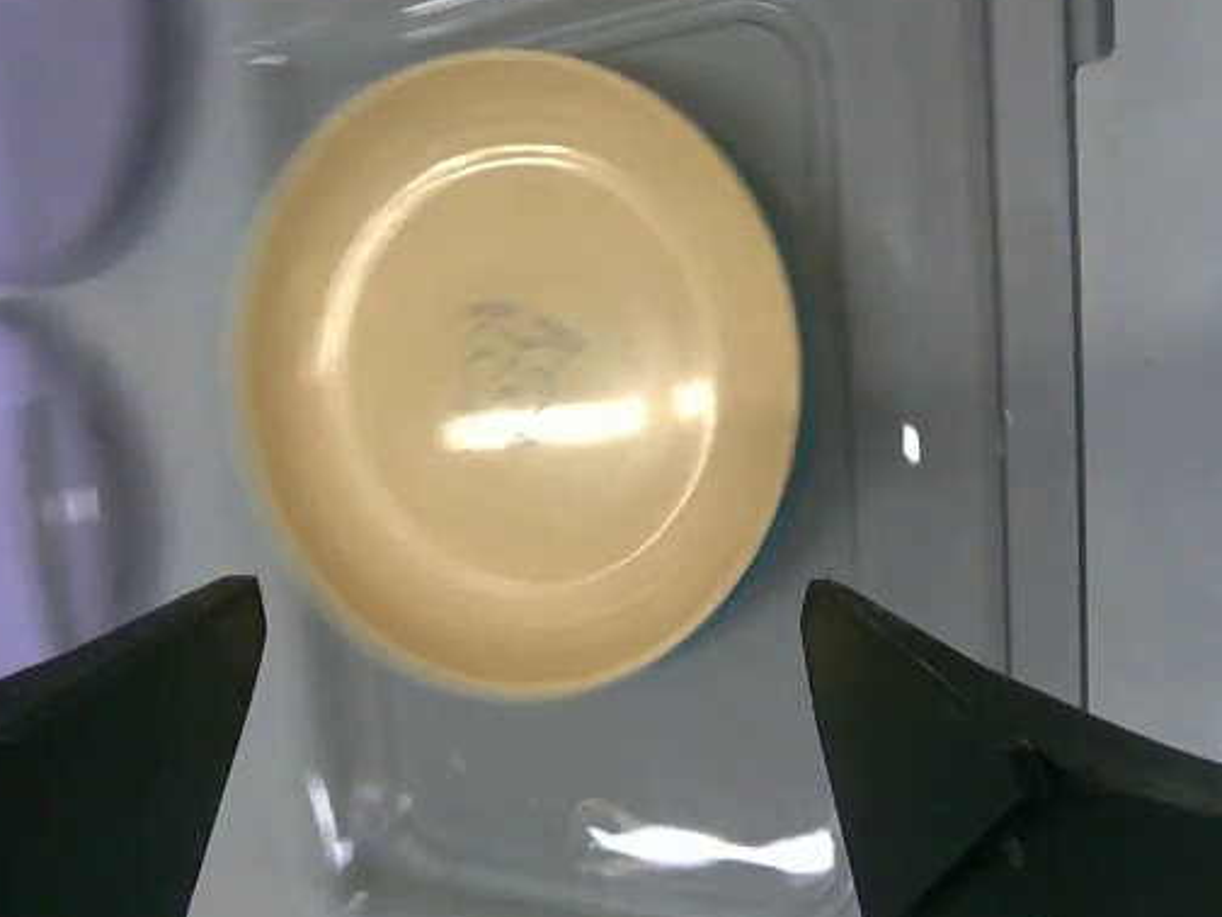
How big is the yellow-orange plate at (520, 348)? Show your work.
Actual size ≈ 19.3 cm
Edge pixels: (518, 52), (518, 697)
Size in pixels = 697 - 52 = 645 px
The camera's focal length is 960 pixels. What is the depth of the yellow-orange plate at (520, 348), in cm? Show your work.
Distance = focal length · actual size / size in pixels = 960 · 19.3 / 645 = 28.7 cm
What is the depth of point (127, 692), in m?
0.105
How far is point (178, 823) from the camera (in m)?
0.118
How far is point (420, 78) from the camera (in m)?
0.283
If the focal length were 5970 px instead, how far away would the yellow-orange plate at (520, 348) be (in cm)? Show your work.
Distance = focal length · actual size / size in pixels = 5970 · 19.3 / 645 = 178.6 cm
